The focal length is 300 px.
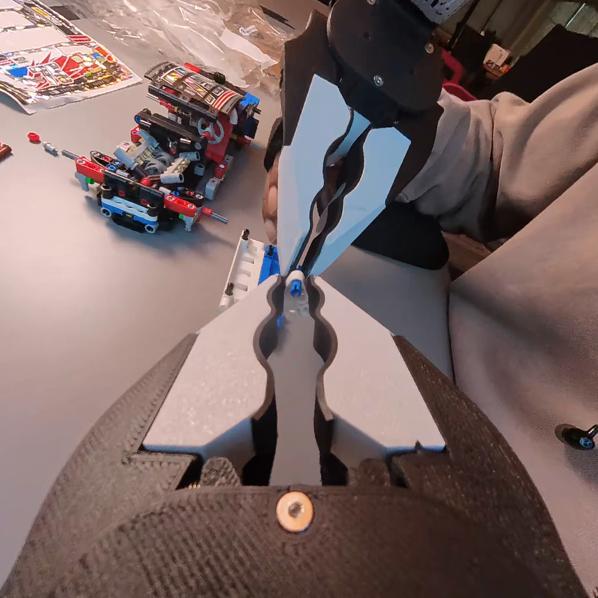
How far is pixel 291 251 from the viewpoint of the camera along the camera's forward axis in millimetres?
151

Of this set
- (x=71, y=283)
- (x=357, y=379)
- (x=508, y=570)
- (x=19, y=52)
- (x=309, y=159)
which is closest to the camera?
(x=508, y=570)

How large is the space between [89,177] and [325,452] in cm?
25.7

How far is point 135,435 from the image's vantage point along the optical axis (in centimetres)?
6.5

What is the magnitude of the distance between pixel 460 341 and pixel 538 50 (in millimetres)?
1397

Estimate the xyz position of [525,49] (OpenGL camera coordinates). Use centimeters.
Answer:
(343.5, 376.6, -465.8)

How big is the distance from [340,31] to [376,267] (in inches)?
8.50

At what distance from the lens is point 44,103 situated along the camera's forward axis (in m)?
0.281

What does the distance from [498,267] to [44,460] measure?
0.363 meters

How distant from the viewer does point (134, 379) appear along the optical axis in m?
0.170

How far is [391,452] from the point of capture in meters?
0.063

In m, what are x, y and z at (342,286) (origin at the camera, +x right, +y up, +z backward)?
(0.043, 0.011, -0.292)

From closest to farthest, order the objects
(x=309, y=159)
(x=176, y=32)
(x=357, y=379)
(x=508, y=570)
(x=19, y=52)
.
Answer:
(x=508, y=570), (x=357, y=379), (x=309, y=159), (x=19, y=52), (x=176, y=32)

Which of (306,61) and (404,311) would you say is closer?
(306,61)

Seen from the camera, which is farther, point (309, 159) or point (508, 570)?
point (309, 159)

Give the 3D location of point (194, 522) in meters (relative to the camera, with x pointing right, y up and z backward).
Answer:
(-0.017, -0.036, -0.048)

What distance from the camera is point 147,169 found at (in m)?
0.241

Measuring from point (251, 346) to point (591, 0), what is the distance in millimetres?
7269

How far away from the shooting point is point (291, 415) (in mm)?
193

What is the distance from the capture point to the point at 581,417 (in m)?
0.189

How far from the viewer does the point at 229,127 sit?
0.981 ft

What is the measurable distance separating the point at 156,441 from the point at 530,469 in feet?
0.785

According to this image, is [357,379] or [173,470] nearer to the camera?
[173,470]
